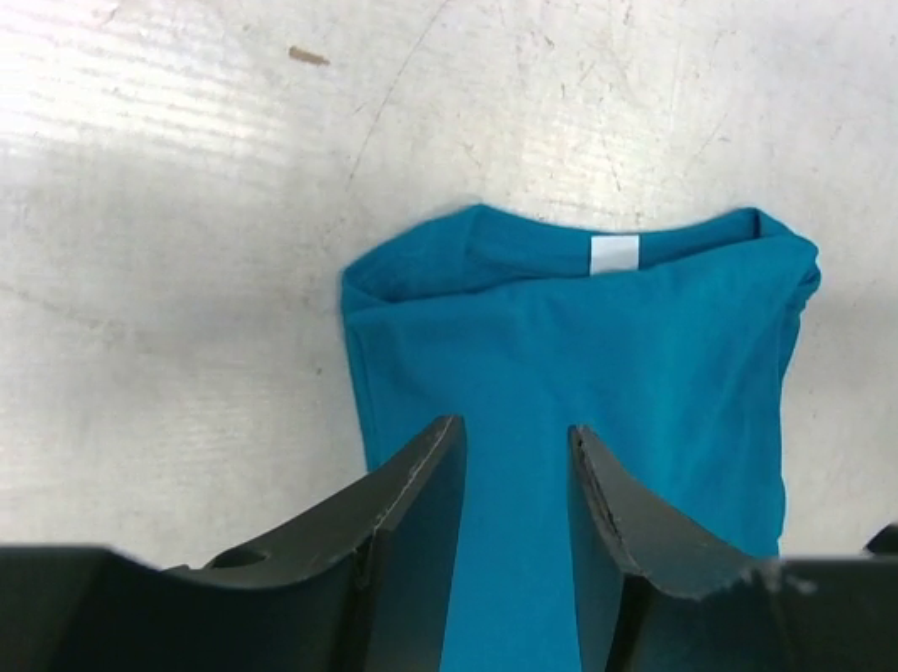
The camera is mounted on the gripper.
fingertip plane to the cloth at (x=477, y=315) (cm): 8.7
